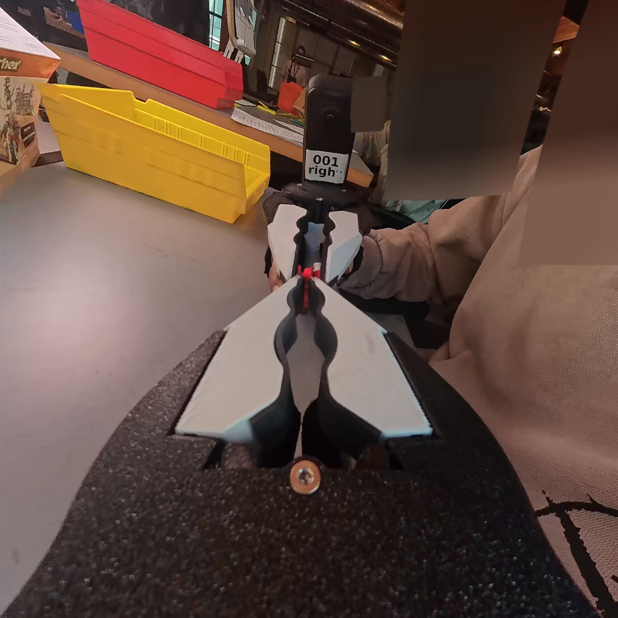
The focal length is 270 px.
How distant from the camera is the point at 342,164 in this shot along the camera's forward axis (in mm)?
250

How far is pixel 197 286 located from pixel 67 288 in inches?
4.43

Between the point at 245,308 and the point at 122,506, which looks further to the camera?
the point at 245,308

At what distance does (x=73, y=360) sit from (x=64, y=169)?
392 mm

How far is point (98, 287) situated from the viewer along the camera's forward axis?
26.1cm

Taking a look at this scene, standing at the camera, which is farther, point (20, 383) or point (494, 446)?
point (20, 383)

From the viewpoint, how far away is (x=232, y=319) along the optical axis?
287mm

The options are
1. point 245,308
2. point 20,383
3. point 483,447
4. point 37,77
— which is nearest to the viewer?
point 483,447

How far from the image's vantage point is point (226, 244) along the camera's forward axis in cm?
40.4

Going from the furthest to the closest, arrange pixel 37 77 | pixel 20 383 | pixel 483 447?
pixel 37 77
pixel 20 383
pixel 483 447

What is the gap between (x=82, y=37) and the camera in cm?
199.7

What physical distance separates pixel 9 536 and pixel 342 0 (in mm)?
7153

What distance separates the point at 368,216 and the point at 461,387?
0.648ft

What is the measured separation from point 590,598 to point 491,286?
0.230 meters

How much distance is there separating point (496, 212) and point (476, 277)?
8.7 centimetres

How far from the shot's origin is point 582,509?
15.5 centimetres

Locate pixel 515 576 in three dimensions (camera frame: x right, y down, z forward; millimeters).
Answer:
(31, 41, 40)

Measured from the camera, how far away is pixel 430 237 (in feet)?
1.296

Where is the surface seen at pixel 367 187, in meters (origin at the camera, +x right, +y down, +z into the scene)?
(0.156, -0.321, 0.694)

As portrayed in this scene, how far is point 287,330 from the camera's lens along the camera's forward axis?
0.336 feet

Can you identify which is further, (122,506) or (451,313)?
(451,313)

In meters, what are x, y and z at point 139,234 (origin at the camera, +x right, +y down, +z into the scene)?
(-0.221, -0.098, 0.350)

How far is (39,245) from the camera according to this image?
0.278 metres
